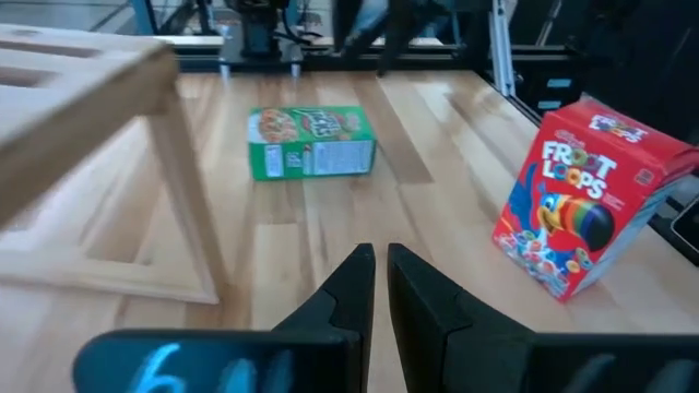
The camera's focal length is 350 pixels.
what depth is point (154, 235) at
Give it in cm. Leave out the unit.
28.6
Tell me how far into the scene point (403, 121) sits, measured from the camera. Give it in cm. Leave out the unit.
46.0
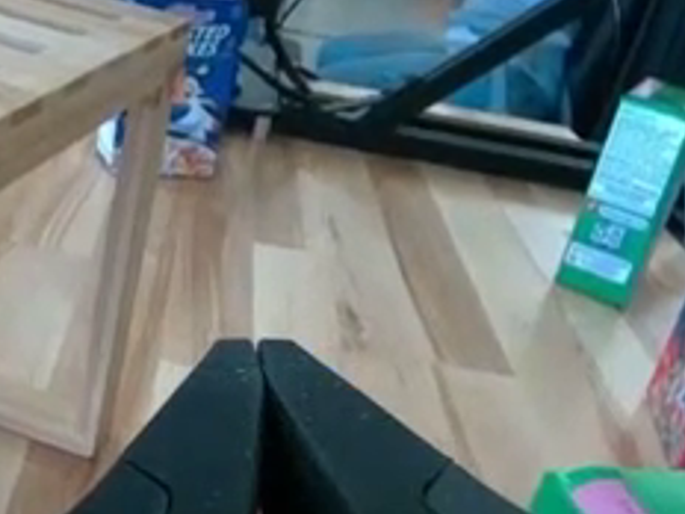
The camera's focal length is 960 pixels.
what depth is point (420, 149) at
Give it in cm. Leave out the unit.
76.7
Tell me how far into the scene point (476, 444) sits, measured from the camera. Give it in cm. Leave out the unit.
43.5
